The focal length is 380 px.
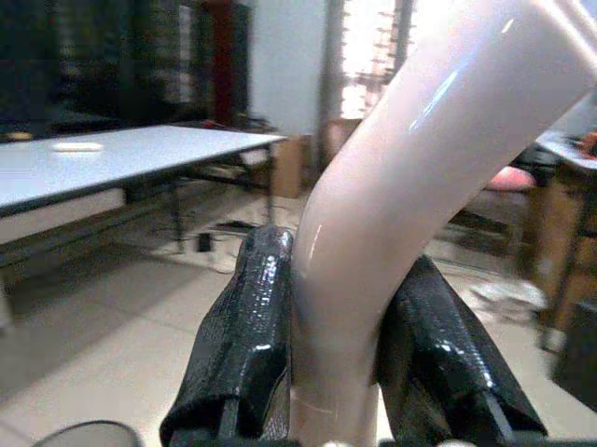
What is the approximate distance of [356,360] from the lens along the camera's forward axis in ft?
0.24

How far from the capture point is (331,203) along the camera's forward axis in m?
0.06

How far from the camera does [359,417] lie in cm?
8.1

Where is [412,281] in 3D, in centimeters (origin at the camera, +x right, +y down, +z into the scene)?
(2.1, 1.1, 6.9)

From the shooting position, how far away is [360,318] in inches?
2.67

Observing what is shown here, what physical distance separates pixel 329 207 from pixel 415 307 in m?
0.02

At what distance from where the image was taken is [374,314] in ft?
0.22

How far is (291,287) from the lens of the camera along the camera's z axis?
2.87 inches

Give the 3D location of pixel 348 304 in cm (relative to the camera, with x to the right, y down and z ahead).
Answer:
(0.9, 1.5, 6.7)

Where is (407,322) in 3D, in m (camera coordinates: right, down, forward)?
(0.018, 0.017, 0.062)

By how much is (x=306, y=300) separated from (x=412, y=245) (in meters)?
0.02

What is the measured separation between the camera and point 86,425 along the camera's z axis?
74.0cm

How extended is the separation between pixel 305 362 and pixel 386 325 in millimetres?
18

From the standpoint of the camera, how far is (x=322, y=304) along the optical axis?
6.8cm

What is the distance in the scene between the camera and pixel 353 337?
7.0cm
